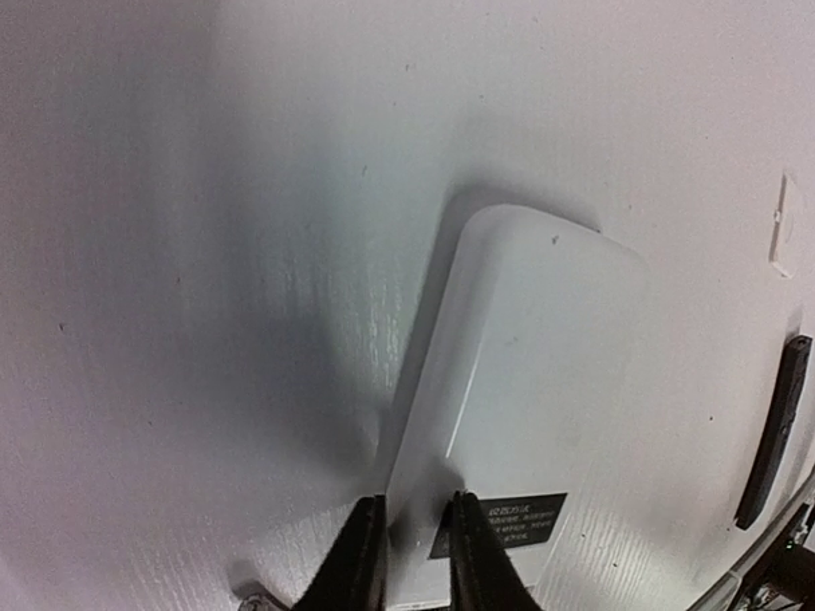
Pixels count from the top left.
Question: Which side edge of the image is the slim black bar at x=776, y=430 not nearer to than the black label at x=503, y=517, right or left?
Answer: Left

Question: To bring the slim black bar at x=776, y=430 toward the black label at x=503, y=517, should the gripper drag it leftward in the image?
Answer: Yes

